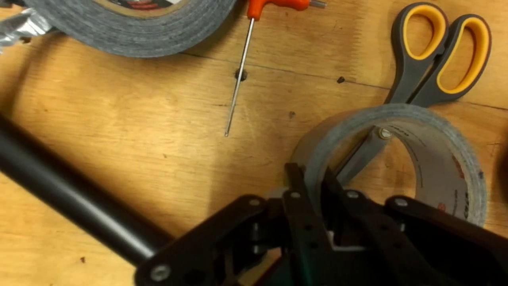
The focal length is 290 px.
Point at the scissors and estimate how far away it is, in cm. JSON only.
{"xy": [418, 89], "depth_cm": 22.3}
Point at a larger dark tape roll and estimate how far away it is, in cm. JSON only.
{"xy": [127, 36], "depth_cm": 16.4}
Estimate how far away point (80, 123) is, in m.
0.21
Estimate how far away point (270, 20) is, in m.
0.22
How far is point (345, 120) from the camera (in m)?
0.15
